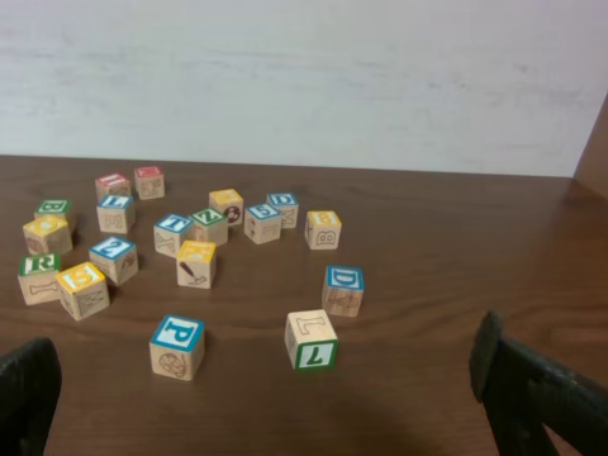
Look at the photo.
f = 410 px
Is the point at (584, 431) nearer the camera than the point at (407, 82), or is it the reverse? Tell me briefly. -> Looks like the point at (584, 431).
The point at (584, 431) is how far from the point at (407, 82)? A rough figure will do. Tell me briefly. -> Estimated: 59 cm.
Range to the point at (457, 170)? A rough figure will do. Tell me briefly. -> Around 69 cm.
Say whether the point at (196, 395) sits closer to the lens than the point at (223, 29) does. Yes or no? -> yes
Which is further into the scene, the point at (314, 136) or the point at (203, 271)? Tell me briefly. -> Farther: the point at (314, 136)
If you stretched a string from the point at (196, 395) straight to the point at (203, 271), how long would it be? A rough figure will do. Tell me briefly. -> roughly 11 cm
